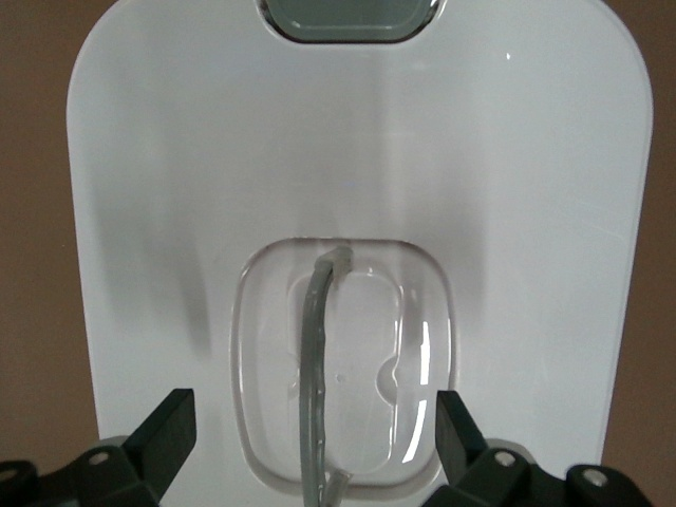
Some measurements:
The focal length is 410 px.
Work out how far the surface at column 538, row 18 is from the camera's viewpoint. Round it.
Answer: 0.14 m
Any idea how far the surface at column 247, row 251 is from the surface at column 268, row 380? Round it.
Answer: 0.06 m
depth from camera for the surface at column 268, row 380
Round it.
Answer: 0.18 m
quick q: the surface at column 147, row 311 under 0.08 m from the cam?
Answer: no
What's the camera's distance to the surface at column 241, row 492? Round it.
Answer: 0.20 m
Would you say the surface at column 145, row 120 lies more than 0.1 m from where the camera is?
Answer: yes
